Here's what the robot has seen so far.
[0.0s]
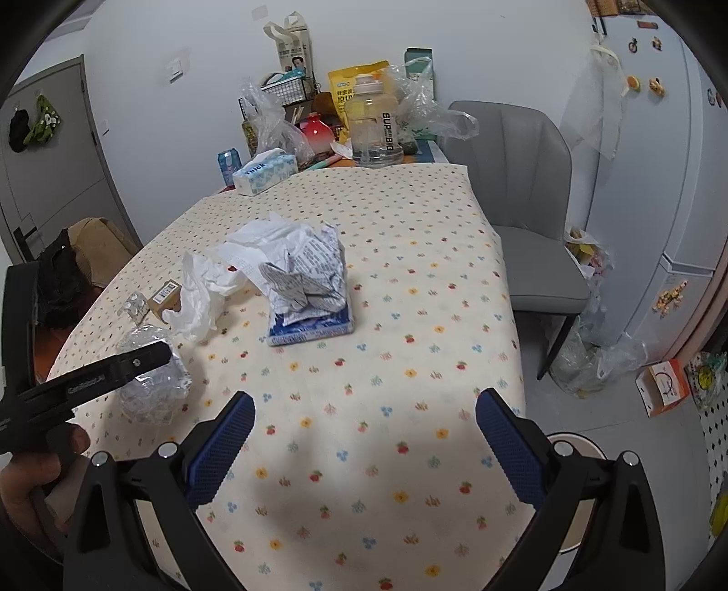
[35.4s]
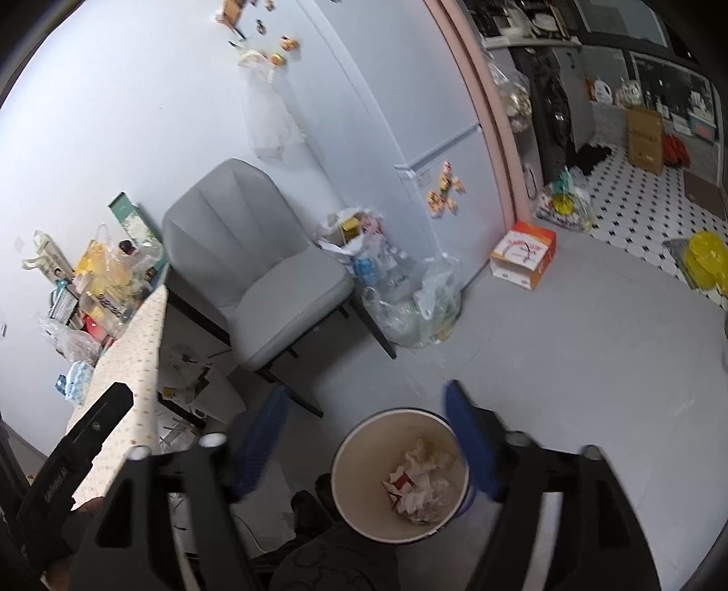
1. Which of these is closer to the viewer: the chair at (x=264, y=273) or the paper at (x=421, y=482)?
The paper
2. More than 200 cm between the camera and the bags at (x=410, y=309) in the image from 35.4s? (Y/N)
N
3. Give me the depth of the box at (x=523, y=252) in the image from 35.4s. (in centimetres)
Roughly 96.1 cm
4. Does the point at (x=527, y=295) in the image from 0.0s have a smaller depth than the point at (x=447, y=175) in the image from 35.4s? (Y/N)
Y
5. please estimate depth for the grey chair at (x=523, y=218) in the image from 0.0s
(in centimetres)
Roughly 87.2 cm
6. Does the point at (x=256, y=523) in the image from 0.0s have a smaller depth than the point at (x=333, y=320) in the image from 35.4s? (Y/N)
Y
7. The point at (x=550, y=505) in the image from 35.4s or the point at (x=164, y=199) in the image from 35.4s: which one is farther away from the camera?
The point at (x=164, y=199) in the image from 35.4s
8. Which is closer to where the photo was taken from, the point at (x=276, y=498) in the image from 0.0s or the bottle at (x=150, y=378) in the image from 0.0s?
The point at (x=276, y=498) in the image from 0.0s
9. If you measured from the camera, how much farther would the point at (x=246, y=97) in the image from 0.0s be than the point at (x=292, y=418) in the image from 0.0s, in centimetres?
Roughly 42.1 cm
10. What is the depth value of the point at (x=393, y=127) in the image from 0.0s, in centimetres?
Roughly 51.4 cm
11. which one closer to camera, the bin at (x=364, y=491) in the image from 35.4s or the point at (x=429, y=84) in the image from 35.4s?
The bin at (x=364, y=491) in the image from 35.4s
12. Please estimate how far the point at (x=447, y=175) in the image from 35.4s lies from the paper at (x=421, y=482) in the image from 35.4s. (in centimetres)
Roughly 89.8 cm
